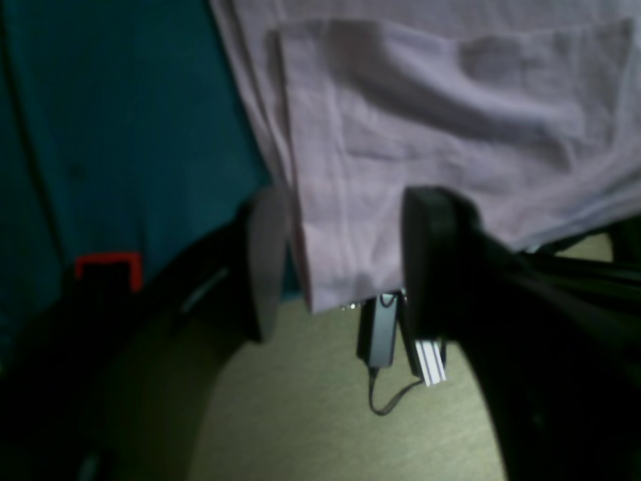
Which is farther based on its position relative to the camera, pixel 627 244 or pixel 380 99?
pixel 627 244

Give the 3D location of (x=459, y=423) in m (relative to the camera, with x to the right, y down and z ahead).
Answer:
(0.416, 0.550, 1.043)

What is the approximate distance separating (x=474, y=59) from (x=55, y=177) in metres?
0.247

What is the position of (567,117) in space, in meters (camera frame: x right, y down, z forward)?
(0.166, -0.082, 0.228)

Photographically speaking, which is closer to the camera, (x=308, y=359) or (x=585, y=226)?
(x=585, y=226)

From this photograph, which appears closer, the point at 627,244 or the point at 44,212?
the point at 44,212

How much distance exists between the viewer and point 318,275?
20.4 cm

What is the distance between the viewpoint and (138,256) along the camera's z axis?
0.202 metres

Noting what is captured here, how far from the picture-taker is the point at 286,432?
992 millimetres

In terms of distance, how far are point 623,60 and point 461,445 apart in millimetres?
1128

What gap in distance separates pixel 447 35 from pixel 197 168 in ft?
0.552

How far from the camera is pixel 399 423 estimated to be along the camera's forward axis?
1.025 meters

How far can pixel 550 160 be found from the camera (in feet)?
0.746

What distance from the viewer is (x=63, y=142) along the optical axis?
0.664ft

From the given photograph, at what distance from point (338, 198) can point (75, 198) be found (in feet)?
0.456

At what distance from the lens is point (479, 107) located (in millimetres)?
217

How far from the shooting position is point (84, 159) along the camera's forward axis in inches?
8.00

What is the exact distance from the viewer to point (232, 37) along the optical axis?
20.8cm

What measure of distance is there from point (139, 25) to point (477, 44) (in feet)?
0.638

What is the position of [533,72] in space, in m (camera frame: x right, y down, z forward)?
(0.138, -0.109, 0.224)

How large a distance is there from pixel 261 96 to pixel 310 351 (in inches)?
34.10
